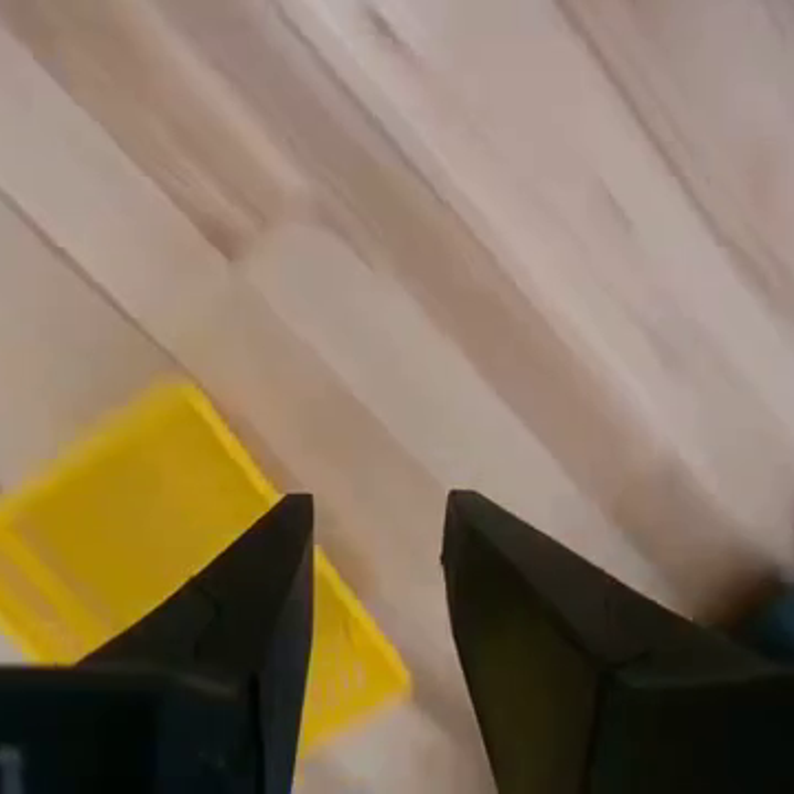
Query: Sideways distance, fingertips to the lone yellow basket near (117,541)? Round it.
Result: 0.10 m left
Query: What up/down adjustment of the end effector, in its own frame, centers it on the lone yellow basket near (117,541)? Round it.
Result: 0.12 m down
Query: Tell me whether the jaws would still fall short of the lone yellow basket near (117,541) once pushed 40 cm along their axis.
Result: No
